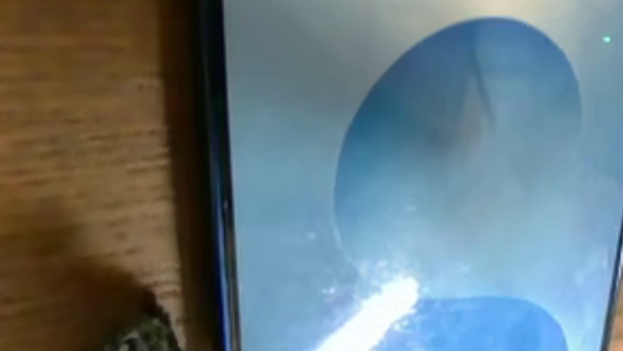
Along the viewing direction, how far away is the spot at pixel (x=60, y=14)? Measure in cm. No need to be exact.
8 cm.
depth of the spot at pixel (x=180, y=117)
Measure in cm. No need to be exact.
About 9 cm.
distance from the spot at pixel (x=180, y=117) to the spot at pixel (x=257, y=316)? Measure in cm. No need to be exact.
About 3 cm apart.
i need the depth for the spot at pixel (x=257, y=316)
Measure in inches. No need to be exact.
Roughly 4 in from the viewpoint.
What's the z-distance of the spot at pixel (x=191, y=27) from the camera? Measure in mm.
Somewhere near 88 mm.
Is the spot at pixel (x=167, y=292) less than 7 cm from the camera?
No.
